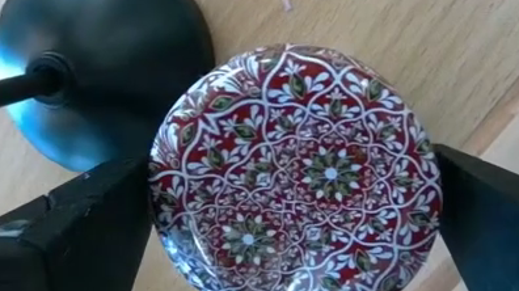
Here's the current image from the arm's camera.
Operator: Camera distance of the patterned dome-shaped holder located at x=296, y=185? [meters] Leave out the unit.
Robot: 0.091
